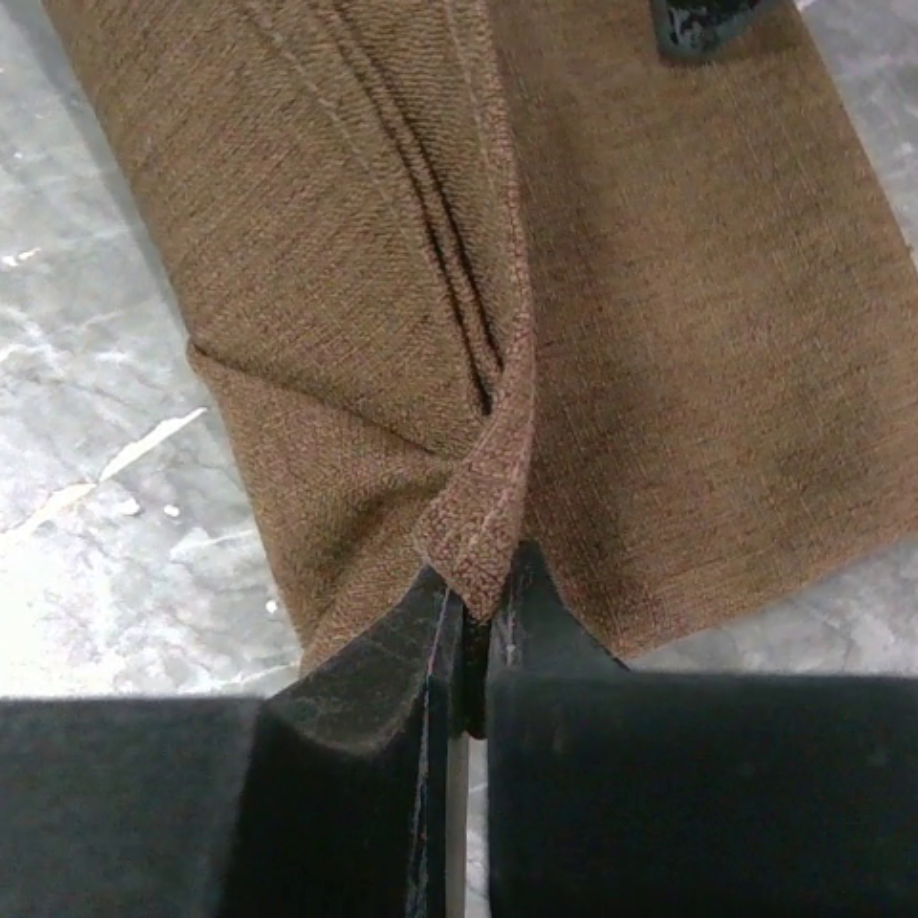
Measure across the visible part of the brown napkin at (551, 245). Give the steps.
Real span ≈ 15.9 cm
Edges: (208, 382), (850, 127)
Span in pixels = √((850 − 208)² + (382 − 127)²) = 691 px
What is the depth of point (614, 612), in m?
0.17
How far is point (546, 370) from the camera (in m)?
0.18
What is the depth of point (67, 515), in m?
0.17
